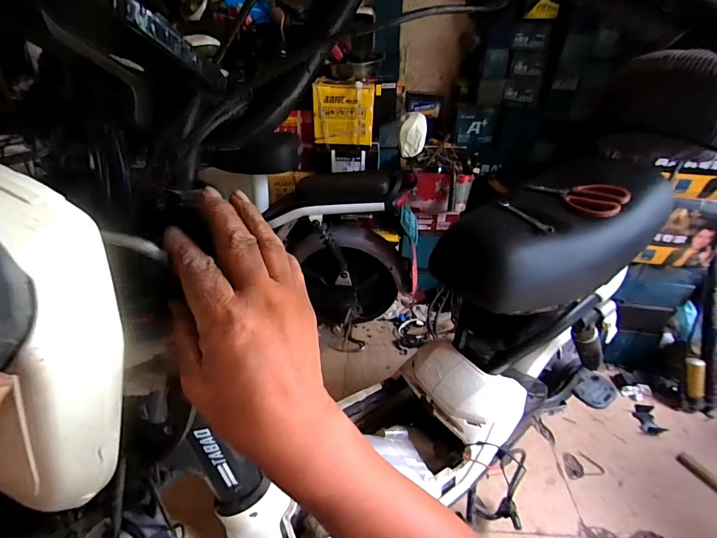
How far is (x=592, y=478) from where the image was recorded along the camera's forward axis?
1.038m

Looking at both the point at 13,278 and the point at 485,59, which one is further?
the point at 485,59

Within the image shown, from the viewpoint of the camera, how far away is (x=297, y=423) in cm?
23.5

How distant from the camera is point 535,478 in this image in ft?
3.335

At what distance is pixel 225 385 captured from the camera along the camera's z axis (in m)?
0.222

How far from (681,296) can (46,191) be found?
1733mm

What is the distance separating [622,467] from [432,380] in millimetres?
755

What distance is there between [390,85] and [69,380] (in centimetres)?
125.8

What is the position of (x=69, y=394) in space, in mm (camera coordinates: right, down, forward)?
(-157, 68, 206)

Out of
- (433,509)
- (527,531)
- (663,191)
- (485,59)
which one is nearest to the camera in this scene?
(433,509)

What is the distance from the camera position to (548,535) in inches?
35.89

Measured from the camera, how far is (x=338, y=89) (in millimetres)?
1171

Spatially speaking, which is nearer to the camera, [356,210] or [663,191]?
[663,191]

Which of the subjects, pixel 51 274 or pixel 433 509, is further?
pixel 433 509

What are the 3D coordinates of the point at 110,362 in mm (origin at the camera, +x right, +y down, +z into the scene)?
(-141, 54, 217)

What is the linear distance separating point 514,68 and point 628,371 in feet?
4.034

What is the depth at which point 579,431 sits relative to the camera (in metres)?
1.154

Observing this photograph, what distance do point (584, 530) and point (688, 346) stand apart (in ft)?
2.729

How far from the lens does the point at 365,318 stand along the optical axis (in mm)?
1367

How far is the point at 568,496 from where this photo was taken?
0.991 metres

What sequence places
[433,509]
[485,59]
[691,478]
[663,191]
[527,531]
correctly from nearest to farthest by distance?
[433,509]
[663,191]
[527,531]
[691,478]
[485,59]

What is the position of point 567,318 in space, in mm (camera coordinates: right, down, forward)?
(397, 94, 719)

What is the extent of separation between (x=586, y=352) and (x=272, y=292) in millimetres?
806
